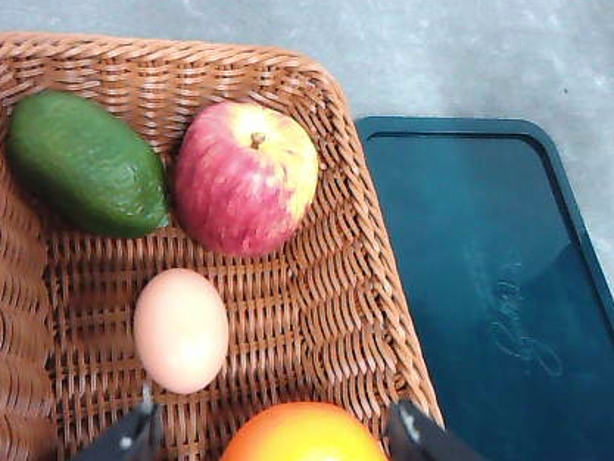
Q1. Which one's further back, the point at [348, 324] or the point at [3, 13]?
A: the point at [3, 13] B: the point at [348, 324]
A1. A

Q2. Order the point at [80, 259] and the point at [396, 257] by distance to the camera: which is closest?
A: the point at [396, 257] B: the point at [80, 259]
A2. B

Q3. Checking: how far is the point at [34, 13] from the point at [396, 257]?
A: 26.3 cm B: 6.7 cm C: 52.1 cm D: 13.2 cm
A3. A

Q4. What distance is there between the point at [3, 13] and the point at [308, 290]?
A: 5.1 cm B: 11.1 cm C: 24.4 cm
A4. C

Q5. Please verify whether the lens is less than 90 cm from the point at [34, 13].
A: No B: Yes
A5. B

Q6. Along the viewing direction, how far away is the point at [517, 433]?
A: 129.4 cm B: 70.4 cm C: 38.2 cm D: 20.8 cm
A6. C

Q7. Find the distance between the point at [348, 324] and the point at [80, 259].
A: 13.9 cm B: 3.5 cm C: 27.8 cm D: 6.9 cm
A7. A

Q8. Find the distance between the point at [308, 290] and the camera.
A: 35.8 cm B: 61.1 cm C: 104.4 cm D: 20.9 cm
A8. A

